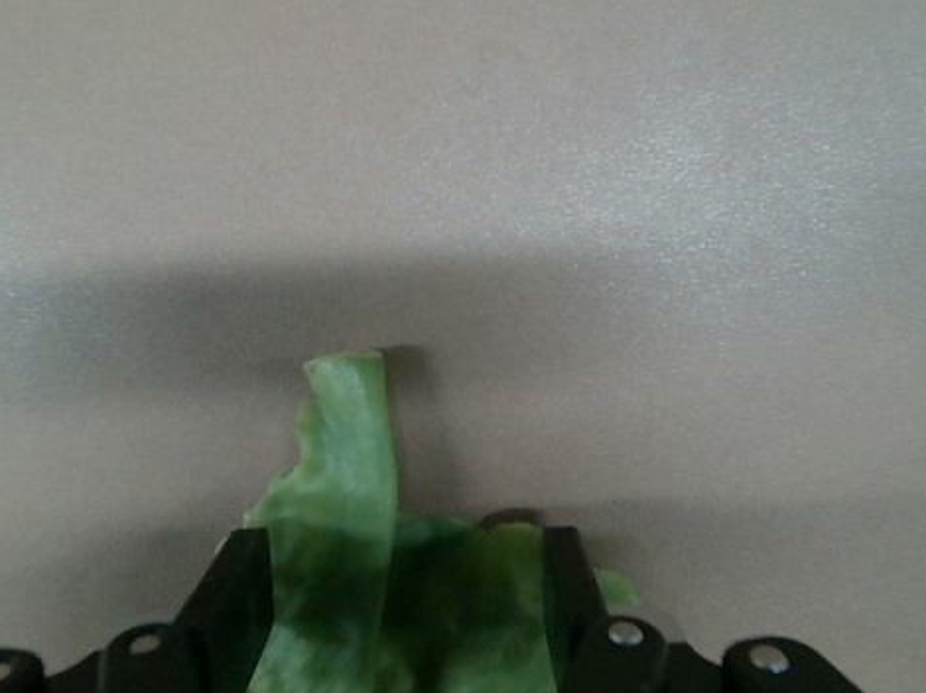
How far left/right, up/down and in/out from the fingertips is the crumpled lettuce seen at 343,459?

left 0.5 inches, up 1.0 inches, back 0.3 inches

